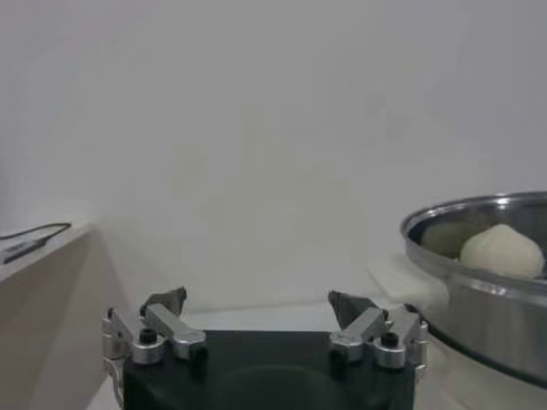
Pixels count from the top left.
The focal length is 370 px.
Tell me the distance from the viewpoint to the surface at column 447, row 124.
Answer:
approx. 0.671 metres
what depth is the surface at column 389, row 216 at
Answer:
approx. 0.695 metres
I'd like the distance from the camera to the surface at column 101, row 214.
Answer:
approx. 0.688 metres
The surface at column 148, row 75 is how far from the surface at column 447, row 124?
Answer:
approx. 0.541 metres
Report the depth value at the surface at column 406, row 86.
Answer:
approx. 0.661 metres
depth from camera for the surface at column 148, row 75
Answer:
approx. 0.649 metres
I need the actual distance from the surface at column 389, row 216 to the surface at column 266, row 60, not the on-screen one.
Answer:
approx. 0.360 metres
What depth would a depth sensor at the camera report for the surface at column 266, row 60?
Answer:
approx. 0.650 metres
